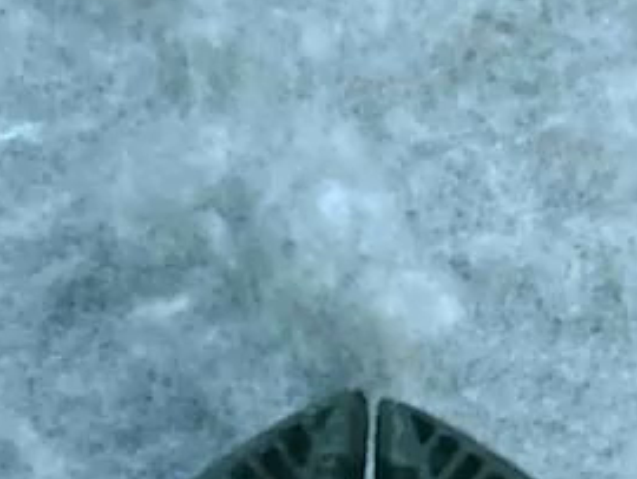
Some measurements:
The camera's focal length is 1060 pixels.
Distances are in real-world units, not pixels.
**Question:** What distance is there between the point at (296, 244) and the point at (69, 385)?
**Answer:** Around 0.033 m

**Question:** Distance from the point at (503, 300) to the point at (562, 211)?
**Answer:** Around 0.014 m

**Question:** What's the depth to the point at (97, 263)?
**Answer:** Around 0.139 m

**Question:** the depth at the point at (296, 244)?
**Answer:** Around 0.137 m

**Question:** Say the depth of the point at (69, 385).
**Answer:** Around 0.138 m

